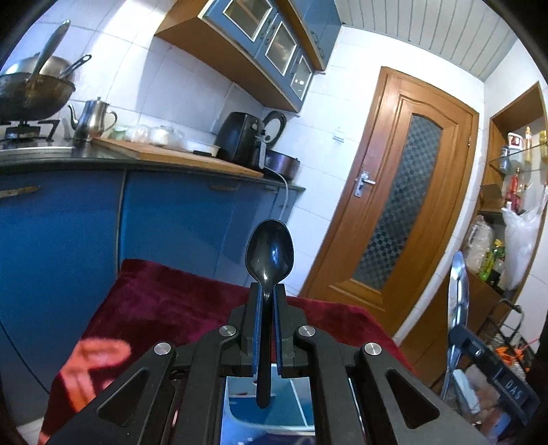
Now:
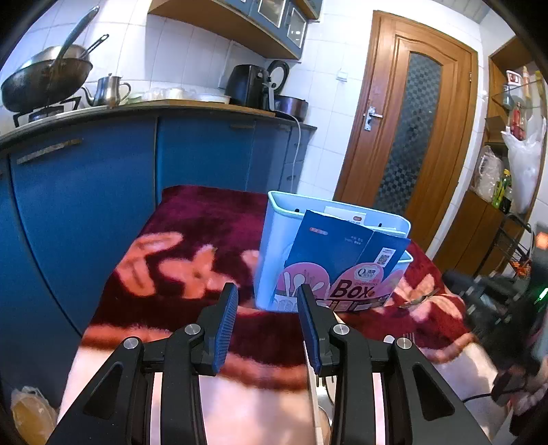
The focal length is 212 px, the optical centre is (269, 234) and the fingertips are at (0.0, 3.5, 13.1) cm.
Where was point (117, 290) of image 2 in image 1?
[63, 395]
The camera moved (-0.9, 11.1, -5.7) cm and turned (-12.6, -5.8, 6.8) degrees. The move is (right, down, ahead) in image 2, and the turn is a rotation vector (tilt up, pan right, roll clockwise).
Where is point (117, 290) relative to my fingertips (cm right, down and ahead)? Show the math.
Same point in image 1: (63, 395)
Lens distortion: too large to triangulate
Estimated depth ~ 19.3 cm
Right of the camera ~ -17.7 cm
Down from the camera ~ 6.5 cm
From the fingertips = (right, down, depth) - fingertips = (-17.7, 6.5, 19.3) - (0.0, 3.5, 13.1) = (-17.7, 3.0, 6.2) cm
Would the fingertips close on that exact spot? no
